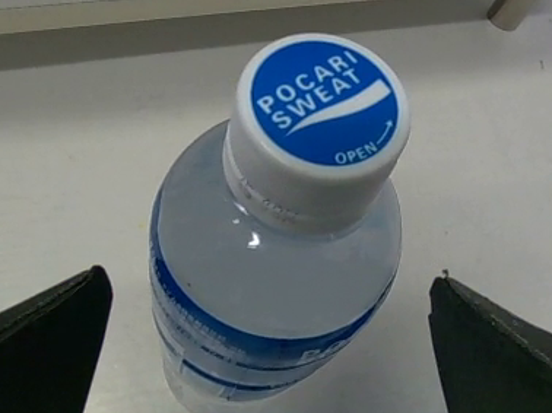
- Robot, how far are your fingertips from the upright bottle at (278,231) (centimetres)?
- 4.5 centimetres from the fingertips.
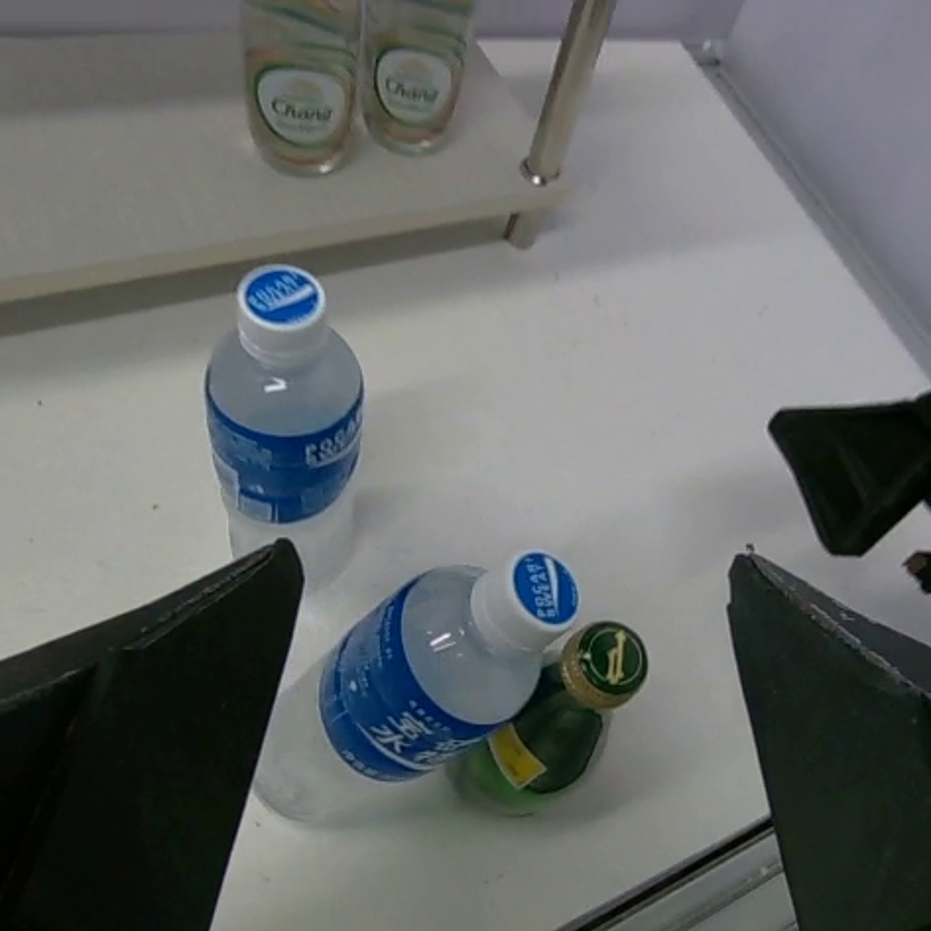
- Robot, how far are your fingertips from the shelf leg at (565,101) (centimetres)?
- 43.6 centimetres from the fingertips.
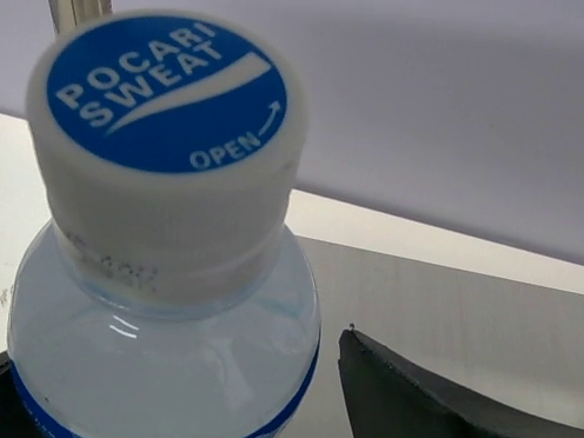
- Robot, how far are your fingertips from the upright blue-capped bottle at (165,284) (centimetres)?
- 8.1 centimetres from the fingertips.
